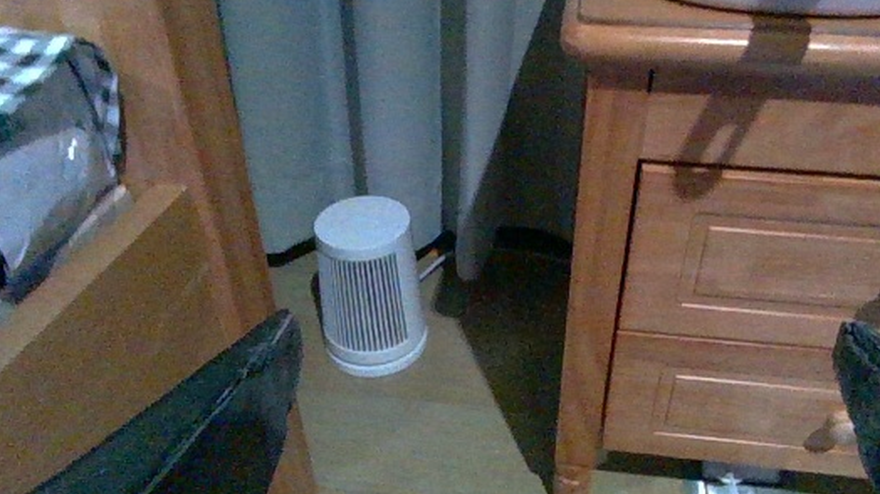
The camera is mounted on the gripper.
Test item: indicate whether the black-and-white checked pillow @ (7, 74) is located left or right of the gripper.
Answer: Left.
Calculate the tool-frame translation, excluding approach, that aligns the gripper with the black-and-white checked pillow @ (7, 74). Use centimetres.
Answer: 26.0 cm left, 4.4 cm down.
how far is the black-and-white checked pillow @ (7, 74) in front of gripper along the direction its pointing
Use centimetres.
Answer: 24.4 cm.
